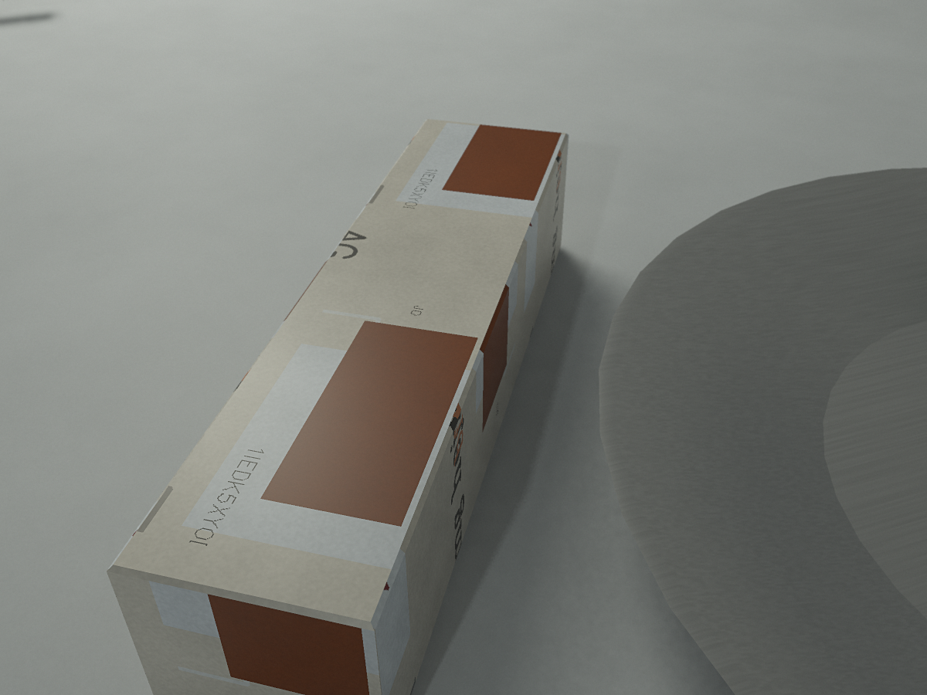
A string stretched from the surface at [261, 368] to the box @ [355, 438] would measure 2.7 cm.
From the viewpoint of this photo, the box @ [355, 438] is 15.5 cm away.
Depth-wise, of the surface at [261, 368] and the surface at [417, 520], the nearer is the surface at [417, 520].
From where the picture was taken, the surface at [886, 517] is about 18.4 cm away.
